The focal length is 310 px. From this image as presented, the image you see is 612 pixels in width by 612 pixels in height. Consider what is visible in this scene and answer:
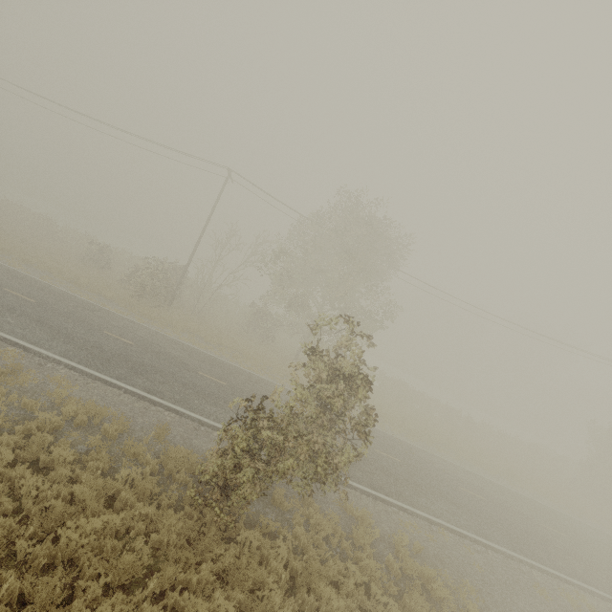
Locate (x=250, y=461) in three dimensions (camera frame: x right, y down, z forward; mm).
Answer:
(-1472, 4090, 8055)

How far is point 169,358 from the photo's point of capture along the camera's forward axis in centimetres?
1550

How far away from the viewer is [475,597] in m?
9.59

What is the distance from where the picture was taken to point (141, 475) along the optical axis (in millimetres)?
7852

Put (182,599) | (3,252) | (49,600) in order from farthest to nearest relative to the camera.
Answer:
(3,252) > (182,599) > (49,600)

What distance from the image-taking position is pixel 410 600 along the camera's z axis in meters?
8.22

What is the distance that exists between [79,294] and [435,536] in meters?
22.8

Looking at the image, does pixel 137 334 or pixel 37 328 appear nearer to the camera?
pixel 37 328

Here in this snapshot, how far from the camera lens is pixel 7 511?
6.20m

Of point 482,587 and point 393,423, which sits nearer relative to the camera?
point 482,587

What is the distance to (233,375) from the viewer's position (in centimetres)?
1716

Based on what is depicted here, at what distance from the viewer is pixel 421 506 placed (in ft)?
42.4

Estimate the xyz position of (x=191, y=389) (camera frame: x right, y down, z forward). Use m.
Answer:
(-5.05, 3.70, 13.52)

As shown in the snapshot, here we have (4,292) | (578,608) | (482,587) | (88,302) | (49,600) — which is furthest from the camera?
(88,302)

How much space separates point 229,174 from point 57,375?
18.8 metres

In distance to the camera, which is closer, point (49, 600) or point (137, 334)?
point (49, 600)

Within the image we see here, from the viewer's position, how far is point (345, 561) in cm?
872

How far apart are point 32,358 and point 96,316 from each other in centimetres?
564
